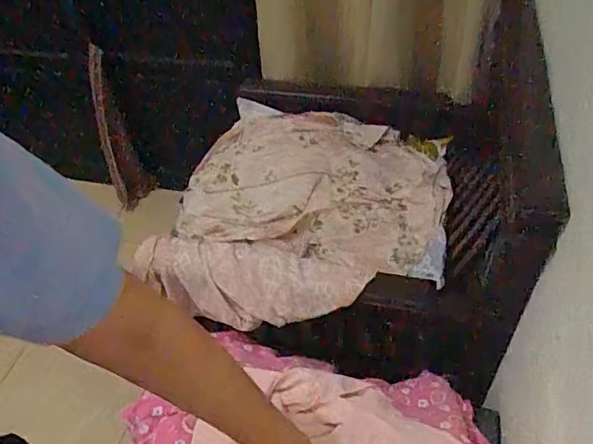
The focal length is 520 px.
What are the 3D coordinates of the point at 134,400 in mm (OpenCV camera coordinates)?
(-213, 235, 684)

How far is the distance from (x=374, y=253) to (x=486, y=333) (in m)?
0.270

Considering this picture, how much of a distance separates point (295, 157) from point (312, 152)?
0.074 meters

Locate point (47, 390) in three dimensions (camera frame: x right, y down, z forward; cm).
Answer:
(-32.8, 22.2, 68.5)

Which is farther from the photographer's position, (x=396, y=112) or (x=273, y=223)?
(x=396, y=112)

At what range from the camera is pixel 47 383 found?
68.4 centimetres

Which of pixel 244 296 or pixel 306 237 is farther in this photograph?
pixel 306 237

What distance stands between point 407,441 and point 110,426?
38.7 cm

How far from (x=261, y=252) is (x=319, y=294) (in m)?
0.131

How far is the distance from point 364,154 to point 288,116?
0.794 ft

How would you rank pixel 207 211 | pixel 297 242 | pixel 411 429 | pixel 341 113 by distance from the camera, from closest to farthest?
pixel 411 429, pixel 297 242, pixel 207 211, pixel 341 113

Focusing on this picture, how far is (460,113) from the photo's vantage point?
1260mm

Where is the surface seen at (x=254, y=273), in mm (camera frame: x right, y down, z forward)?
(-72, 89, 892)

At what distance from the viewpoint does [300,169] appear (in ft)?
4.094

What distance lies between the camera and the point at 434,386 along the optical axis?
0.833m

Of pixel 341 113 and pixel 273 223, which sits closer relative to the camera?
pixel 273 223

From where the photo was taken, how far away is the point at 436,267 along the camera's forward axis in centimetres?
97.5

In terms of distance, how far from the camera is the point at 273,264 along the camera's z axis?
89.0cm

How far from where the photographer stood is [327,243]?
42.04 inches

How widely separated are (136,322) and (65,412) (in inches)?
14.43

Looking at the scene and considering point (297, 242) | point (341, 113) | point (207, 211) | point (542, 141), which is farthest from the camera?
point (341, 113)

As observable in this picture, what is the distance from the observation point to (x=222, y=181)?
50.51 inches

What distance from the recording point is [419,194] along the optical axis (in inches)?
45.53
